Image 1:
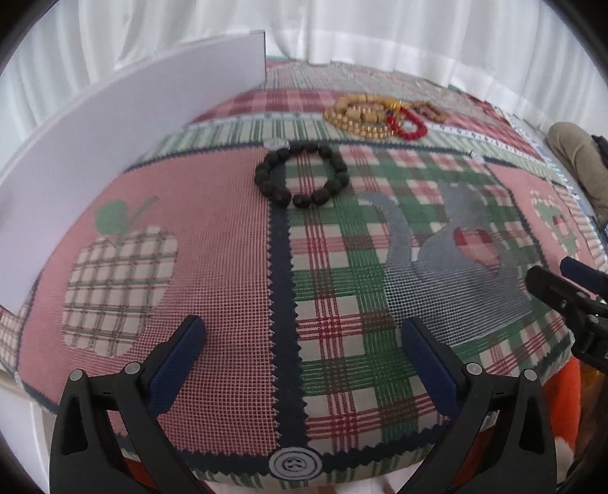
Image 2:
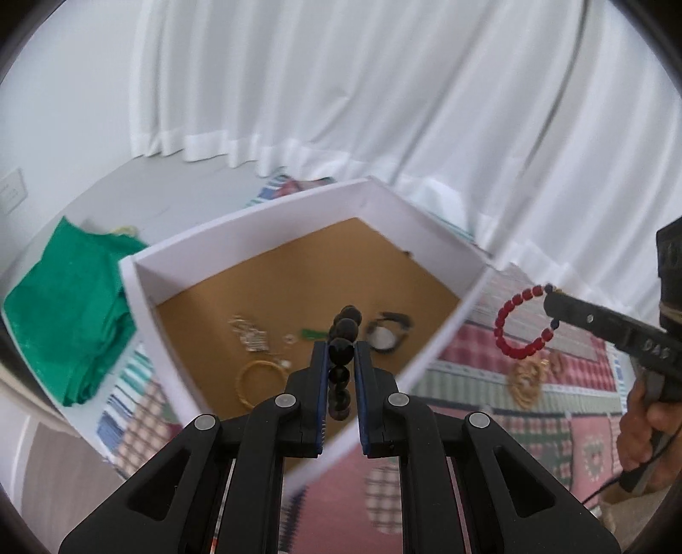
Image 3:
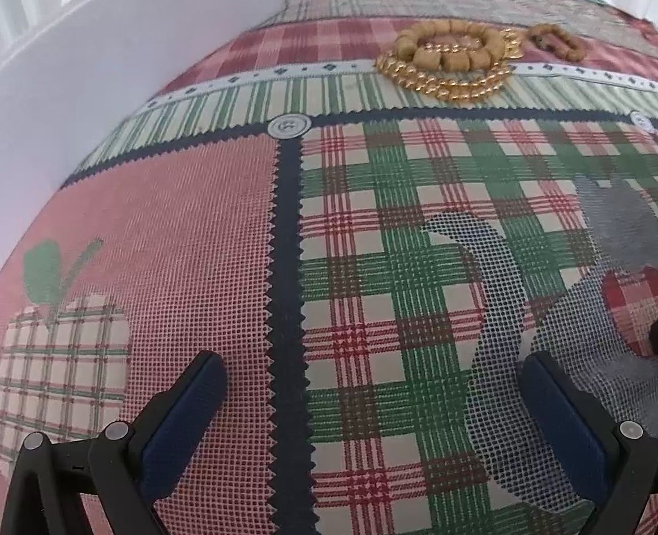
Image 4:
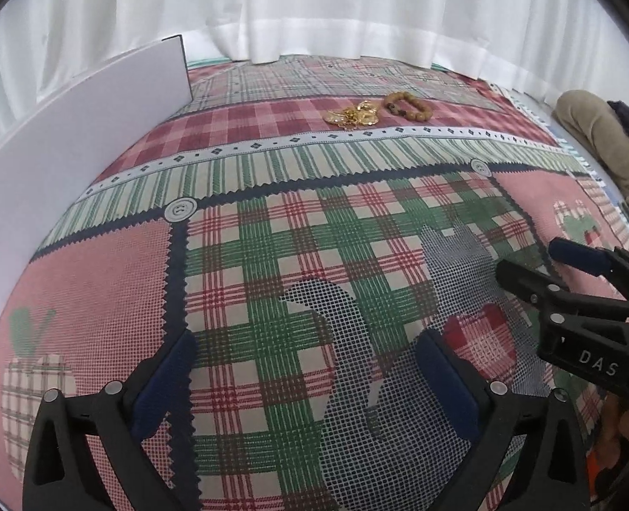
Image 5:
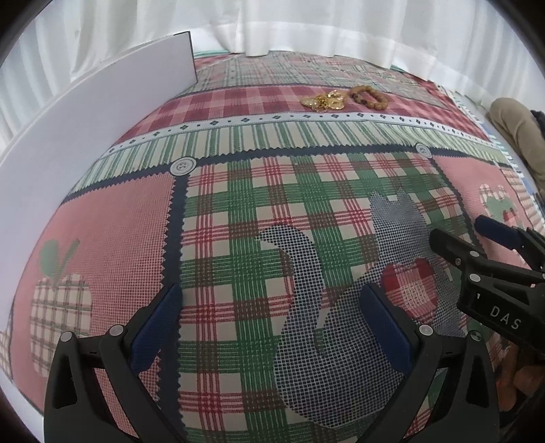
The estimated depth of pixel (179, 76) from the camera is 23.4 cm.
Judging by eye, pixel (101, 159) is 17.7 cm from the camera.
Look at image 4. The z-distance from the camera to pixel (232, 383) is 9.5 cm.
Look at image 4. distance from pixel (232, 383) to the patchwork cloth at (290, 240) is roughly 7.8 cm
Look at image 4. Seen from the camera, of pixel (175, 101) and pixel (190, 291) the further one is pixel (175, 101).
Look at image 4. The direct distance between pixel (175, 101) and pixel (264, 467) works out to 35.2 cm.
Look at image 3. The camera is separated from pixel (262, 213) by 14.5 cm.
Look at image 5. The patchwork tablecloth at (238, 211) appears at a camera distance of 13.5 cm.
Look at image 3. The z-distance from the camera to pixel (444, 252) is 12.6 cm.
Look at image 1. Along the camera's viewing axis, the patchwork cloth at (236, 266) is 12.7 cm out.
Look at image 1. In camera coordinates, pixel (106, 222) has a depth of 14.6 cm.
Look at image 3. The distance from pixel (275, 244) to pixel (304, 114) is 8.7 cm.
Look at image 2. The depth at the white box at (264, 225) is 38.8 cm.
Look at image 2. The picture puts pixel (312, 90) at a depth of 49.6 cm.
